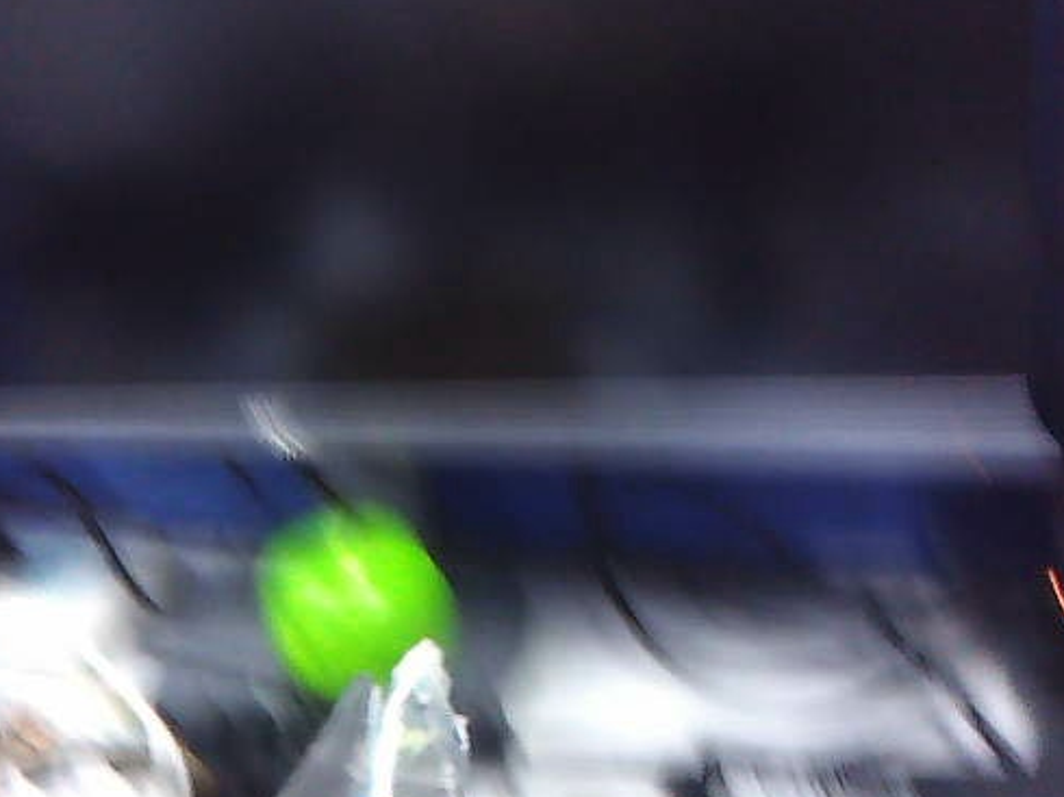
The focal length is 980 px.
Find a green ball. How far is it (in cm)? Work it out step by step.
Position in the image: (355, 591)
Opposite edges: (270, 639), (426, 554)
Apparent span = sqrt((426 - 270)**2 + (639 - 554)**2) = 178 px
Actual span ~ 7.7 cm
Distance from the camera = focal length * actual span / apparent span = 980 * 7.7 / 178 = 42.4 cm
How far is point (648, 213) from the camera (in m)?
0.385
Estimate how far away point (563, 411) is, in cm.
41.2
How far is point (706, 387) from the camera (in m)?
0.395
